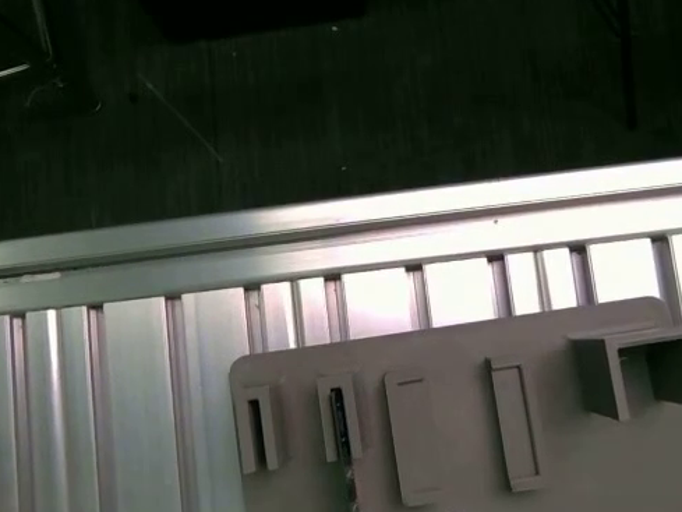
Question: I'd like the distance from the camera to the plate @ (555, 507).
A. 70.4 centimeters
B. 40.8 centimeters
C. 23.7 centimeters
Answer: C

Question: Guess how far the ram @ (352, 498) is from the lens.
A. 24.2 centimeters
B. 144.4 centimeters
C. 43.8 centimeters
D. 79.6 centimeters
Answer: A

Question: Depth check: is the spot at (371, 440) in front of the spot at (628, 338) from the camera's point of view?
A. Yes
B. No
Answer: B

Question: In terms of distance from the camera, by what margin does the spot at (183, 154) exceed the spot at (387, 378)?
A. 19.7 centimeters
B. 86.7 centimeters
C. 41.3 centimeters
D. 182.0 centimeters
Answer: B

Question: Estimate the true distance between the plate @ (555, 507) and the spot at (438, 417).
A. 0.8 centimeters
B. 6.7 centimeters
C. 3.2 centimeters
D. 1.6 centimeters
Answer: B

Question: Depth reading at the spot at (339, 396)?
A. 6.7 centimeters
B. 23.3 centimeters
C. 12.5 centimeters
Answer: B

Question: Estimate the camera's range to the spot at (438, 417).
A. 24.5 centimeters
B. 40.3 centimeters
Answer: A

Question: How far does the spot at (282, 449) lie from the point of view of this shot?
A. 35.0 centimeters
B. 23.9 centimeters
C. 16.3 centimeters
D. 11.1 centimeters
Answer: B

